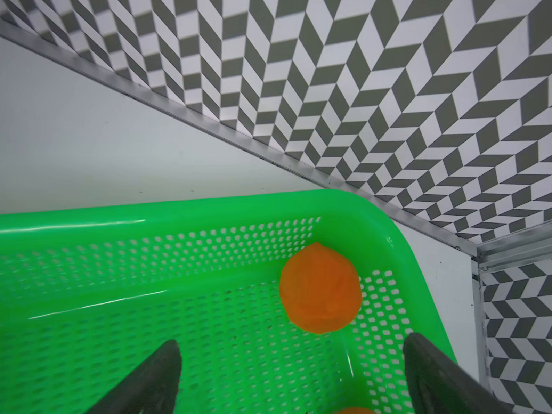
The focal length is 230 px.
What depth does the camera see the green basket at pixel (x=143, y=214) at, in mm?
145 millimetres.
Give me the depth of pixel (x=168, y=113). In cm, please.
31.9 centimetres.
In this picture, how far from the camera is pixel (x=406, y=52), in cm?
20.7 centimetres.
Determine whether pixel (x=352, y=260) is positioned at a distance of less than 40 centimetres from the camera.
Yes.
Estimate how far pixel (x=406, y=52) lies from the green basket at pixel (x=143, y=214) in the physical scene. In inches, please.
9.6 inches.
